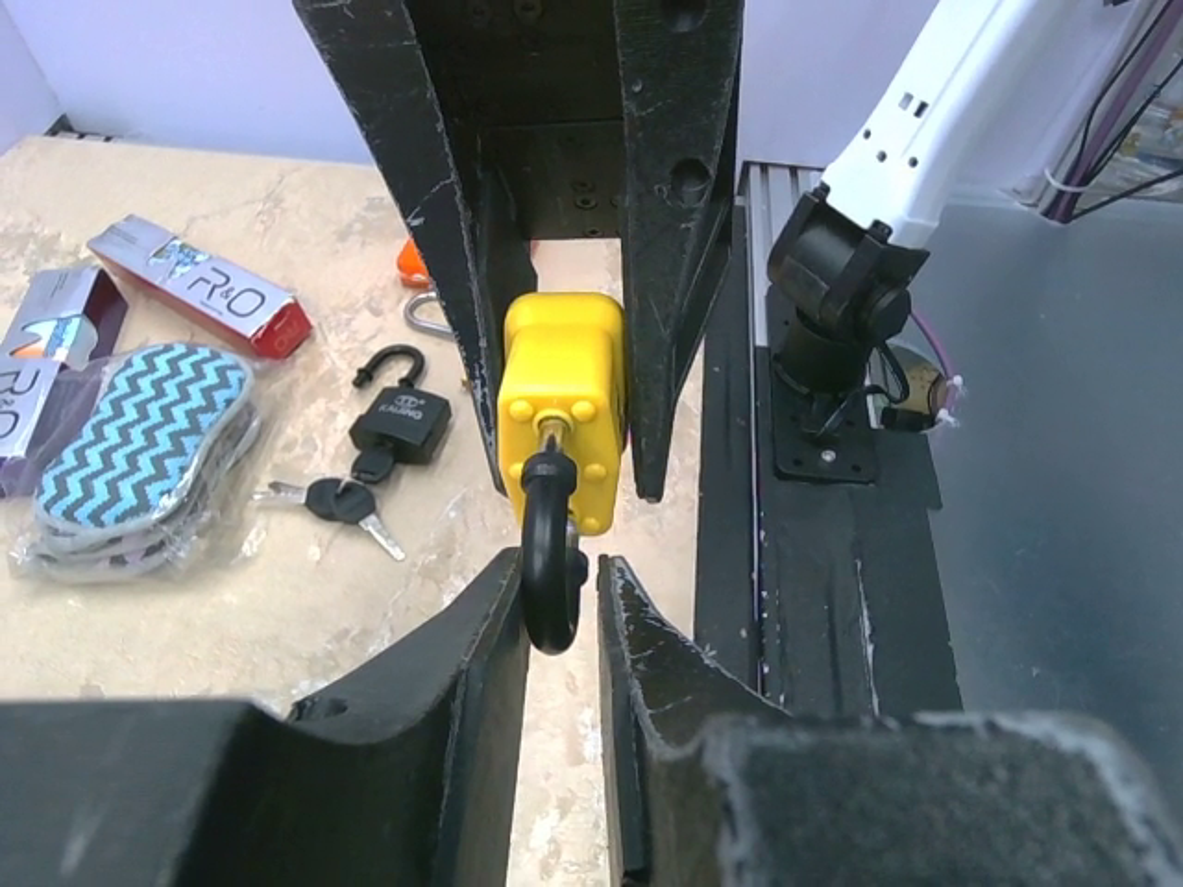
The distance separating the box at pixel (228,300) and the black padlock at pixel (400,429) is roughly 18.0 cm.
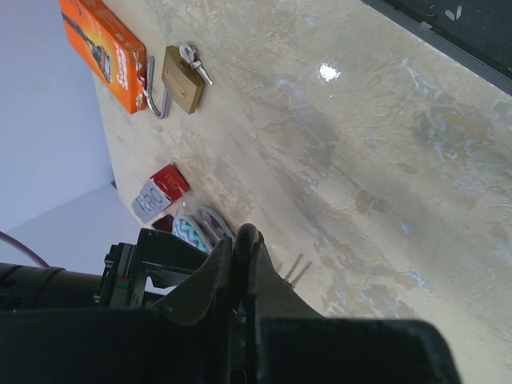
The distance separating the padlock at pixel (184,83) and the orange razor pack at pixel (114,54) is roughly 13.8 cm.
